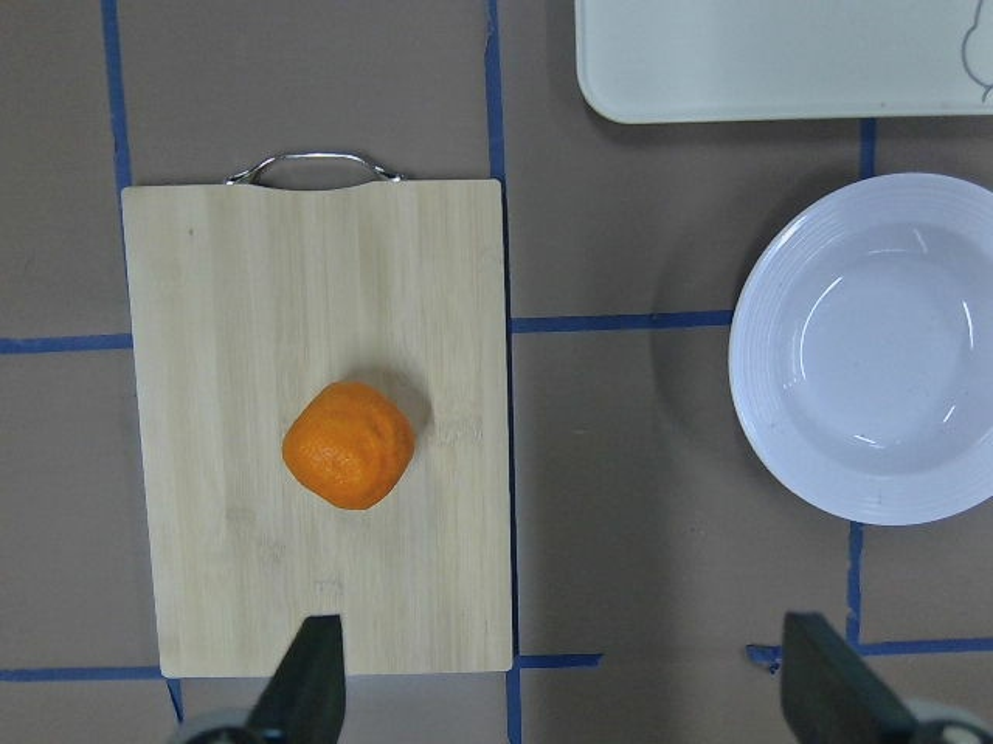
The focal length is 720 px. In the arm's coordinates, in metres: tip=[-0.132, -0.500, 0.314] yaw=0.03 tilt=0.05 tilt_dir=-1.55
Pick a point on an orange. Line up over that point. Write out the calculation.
Orange: pixel (349, 442)
Where the gripper would land: (520, 389)
Gap right in the picture: about -0.099 m
Gap up in the picture: about -0.018 m
Picture right, in the arm's axes = (cos(yaw), sin(yaw)) = (cos(0.03), sin(0.03)) = (1.000, 0.030)
Picture up, in the arm's axes = (-sin(yaw), cos(yaw)) = (-0.030, 1.000)
Move = gap right * picture right + gap up * picture up = -0.099 * (1.000, 0.030) + (-0.018) * (-0.030, 1.000) = (-0.098, -0.021) m
Target = tip + move = (-0.132, -0.500) + (-0.098, -0.021) = (-0.230, -0.521) m
Length of the move = sqrt((-0.098)^2 + (-0.021)^2) = 0.100 m
Lined up to begin with (within 0.02 m)? 0.100 >= 0.02, so no
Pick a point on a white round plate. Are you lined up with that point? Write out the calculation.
White round plate: pixel (860, 357)
Where the gripper would land: (520, 389)
Gap right in the picture: about 0.221 m
Gap up in the picture: about 0.017 m
Picture right, in the arm's axes = (cos(yaw), sin(yaw)) = (cos(0.03), sin(0.03)) = (1.000, 0.030)
Picture up, in the arm's axes = (-sin(yaw), cos(yaw)) = (-0.030, 1.000)
Move = gap right * picture right + gap up * picture up = 0.221 * (1.000, 0.030) + 0.017 * (-0.030, 1.000) = (0.220, 0.024) m
Target = tip + move = (-0.132, -0.500) + (0.220, 0.024) = (0.088, -0.476) m
Length of the move = sqrt(0.220^2 + 0.024^2) = 0.221 m
Lined up (within 0.02 m)? 0.221 >= 0.02, so no
